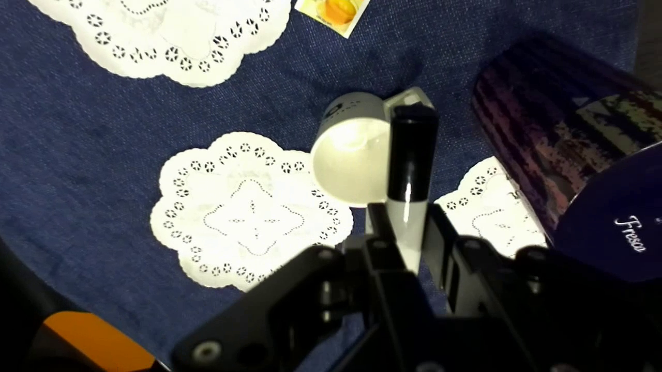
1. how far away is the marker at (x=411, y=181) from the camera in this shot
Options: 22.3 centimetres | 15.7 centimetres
15.7 centimetres
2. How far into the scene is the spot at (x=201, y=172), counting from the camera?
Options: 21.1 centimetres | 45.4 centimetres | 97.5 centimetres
45.4 centimetres
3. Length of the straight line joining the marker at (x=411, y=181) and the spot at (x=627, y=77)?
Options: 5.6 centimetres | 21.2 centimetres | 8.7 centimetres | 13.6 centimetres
21.2 centimetres
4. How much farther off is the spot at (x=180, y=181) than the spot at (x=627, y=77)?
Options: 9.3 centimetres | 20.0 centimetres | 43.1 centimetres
20.0 centimetres
